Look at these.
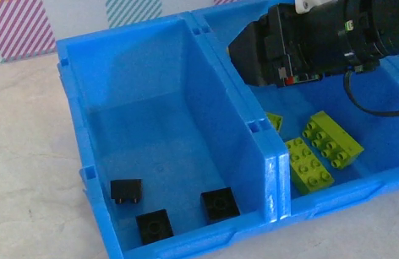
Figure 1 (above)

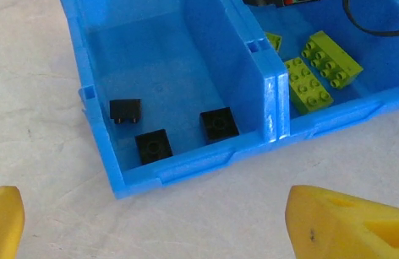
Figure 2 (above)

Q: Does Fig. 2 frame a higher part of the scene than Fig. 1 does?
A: No.
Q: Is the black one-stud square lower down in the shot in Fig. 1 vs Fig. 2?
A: Yes.
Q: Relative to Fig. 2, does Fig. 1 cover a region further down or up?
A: Up.
